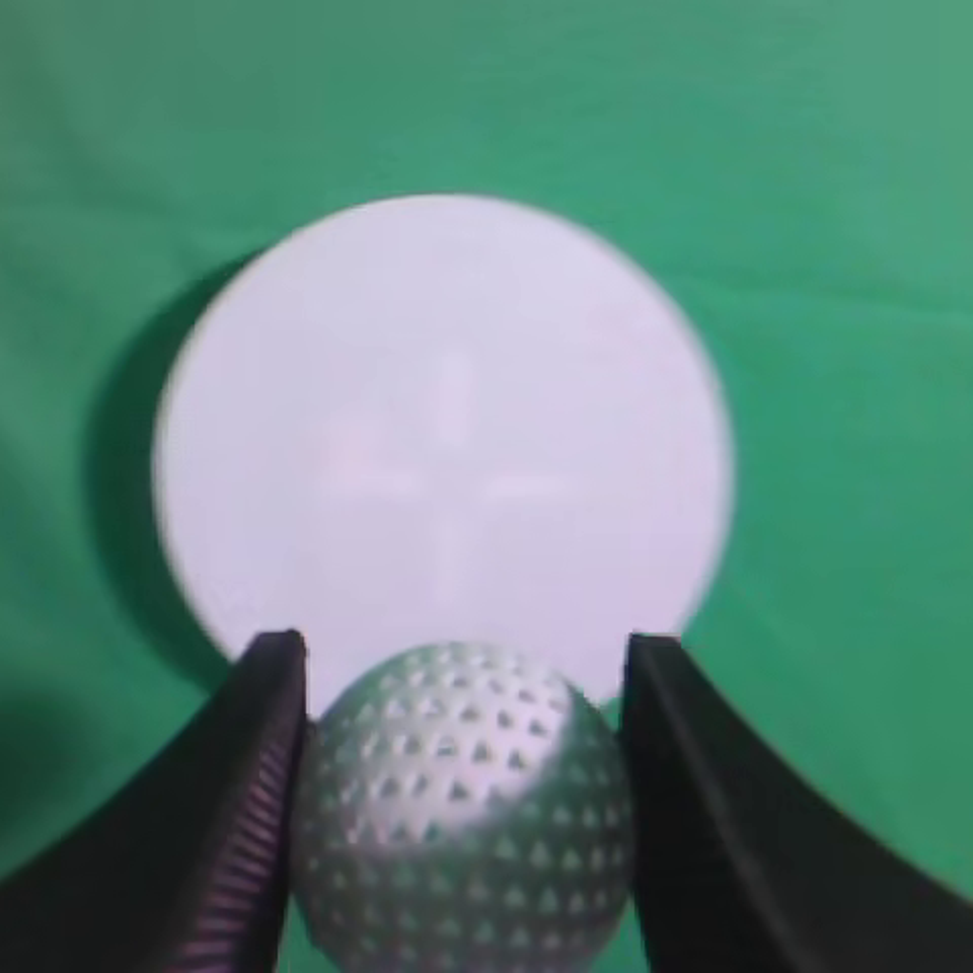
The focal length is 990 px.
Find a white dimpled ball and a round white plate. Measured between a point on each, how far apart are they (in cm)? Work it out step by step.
White dimpled ball: pixel (467, 799), depth ≈ 9.7 cm
Round white plate: pixel (440, 436), depth ≈ 21.3 cm
Offset across the image ≈ 3.7 cm
Depth offset = 21.3 − 9.7 = 11.6 cm
Total distance = √(offset across the image² + depth offset²) = √(3.7² + 11.6²) = 12.2 cm
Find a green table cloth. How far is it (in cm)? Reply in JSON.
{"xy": [901, 307], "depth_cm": 21.3}
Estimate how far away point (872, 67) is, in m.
0.209
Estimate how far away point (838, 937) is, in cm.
6.4
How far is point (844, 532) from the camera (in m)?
0.219
